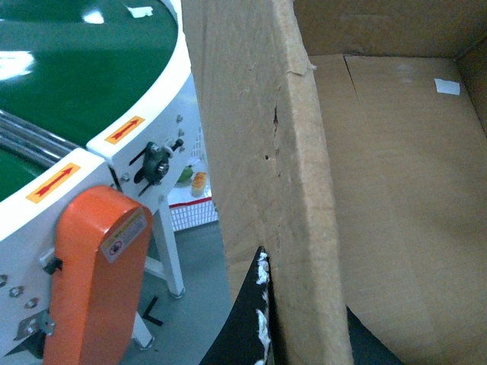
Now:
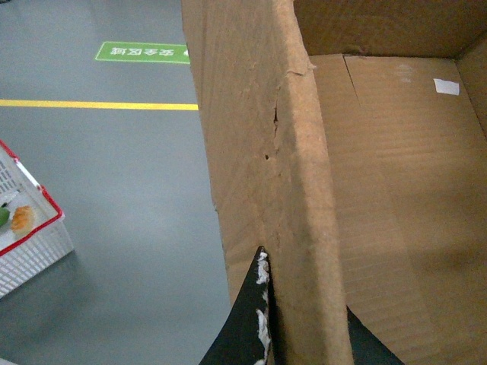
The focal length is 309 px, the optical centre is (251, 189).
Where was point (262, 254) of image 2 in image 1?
on the gripper
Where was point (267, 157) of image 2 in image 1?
moved
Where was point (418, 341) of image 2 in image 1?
out of view
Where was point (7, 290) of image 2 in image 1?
[181, 229]
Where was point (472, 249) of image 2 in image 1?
out of view
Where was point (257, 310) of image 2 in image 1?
on the gripper
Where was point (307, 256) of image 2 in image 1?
on the gripper
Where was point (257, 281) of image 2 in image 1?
on the gripper
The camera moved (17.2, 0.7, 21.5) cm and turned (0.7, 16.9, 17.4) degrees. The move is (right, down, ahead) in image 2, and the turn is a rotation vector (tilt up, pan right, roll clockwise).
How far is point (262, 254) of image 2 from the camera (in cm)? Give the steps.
Same point in image 1: it moves with the camera, so can't triangulate
Depth by eye: about 9.0 cm
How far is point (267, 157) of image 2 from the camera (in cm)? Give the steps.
Same point in image 1: it moved, so can't triangulate
Depth by eye: about 8.1 cm
